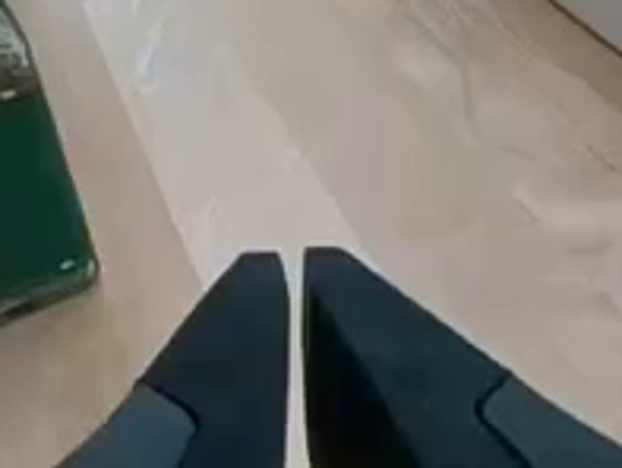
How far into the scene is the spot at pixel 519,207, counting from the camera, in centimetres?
30.0 centimetres
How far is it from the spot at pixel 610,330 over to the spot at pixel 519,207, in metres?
0.049 metres
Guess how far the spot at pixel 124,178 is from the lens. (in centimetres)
32.9 centimetres
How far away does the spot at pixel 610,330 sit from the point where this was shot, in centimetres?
26.4 centimetres
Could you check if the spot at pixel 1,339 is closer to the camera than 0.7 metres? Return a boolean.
True
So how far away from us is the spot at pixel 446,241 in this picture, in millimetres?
293 millimetres
